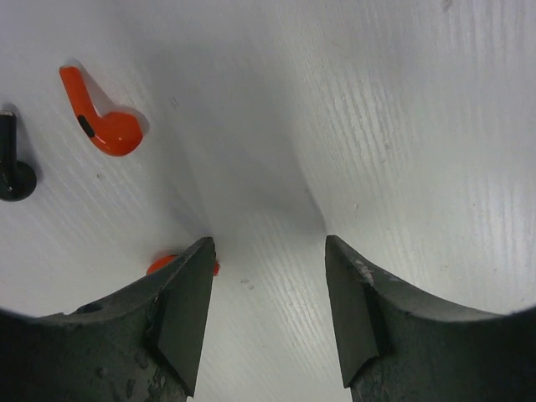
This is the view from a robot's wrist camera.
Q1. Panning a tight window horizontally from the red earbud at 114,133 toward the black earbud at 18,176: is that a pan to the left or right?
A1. left

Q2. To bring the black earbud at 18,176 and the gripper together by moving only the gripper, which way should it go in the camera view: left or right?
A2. left

